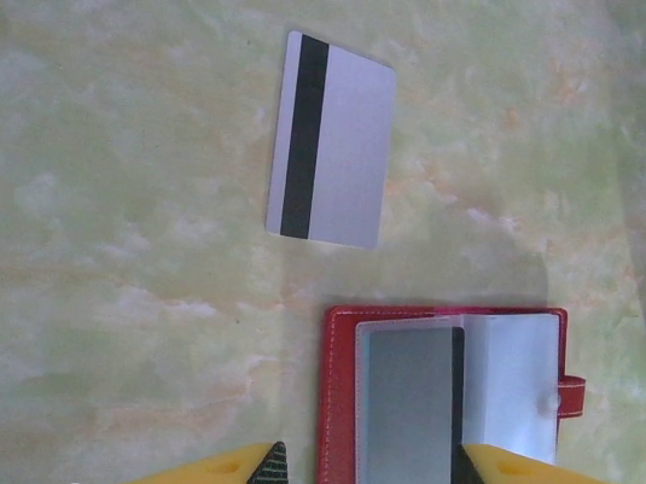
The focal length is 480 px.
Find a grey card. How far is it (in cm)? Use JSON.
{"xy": [337, 97], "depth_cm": 20.9}
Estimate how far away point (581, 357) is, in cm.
30.3
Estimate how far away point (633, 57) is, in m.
0.31
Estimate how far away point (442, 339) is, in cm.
23.0
